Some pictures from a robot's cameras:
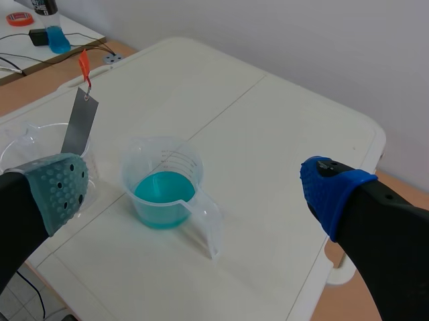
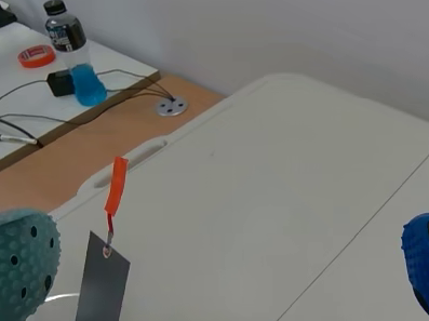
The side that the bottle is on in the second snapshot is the left.
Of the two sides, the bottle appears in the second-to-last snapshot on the left.
